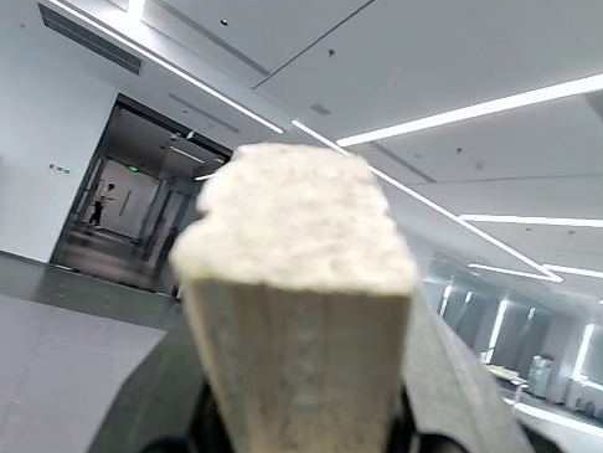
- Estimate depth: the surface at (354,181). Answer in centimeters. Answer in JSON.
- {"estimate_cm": 6.6}
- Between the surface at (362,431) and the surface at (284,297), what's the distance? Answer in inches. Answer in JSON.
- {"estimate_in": 1.0}
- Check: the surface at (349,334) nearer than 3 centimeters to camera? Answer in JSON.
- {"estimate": false}
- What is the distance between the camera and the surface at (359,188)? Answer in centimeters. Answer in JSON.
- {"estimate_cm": 6.4}
